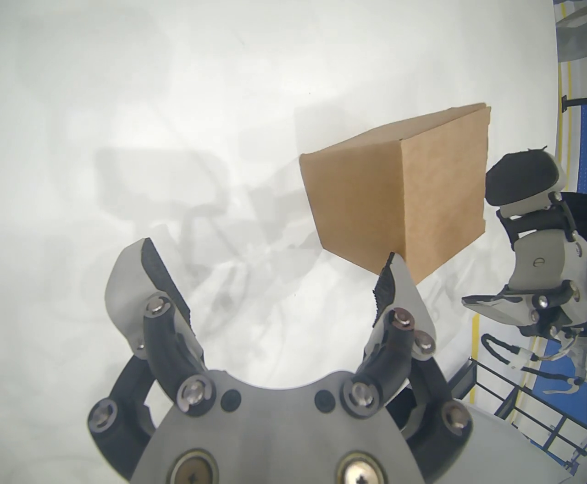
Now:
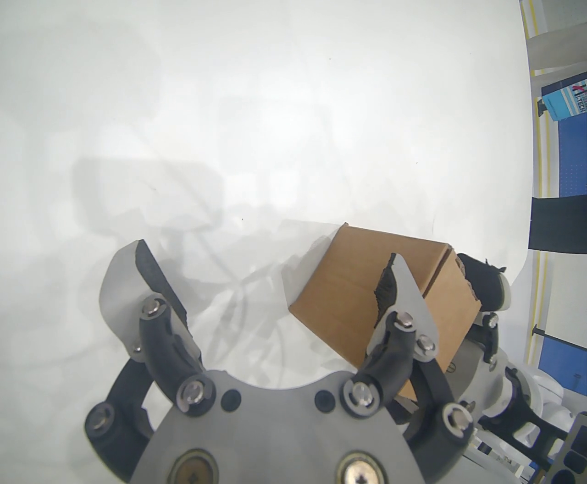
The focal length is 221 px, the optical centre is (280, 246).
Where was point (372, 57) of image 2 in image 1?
out of view
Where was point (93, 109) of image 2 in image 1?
out of view
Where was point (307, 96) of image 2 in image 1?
out of view
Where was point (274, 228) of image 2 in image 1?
[335, 107]
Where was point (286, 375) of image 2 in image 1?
[329, 264]
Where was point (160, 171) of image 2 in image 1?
[253, 25]
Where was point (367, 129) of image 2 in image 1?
[416, 39]
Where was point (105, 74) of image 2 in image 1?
out of view
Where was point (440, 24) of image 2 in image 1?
out of view
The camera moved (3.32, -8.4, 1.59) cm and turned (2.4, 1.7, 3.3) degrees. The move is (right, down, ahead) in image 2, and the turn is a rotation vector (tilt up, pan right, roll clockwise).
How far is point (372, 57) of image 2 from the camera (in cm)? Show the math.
In image 1: out of view, so can't triangulate
Depth by eye ≈ 15.2 cm
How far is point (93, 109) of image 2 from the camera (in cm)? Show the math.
In image 1: out of view, so can't triangulate
Depth by eye ≈ 8.9 cm
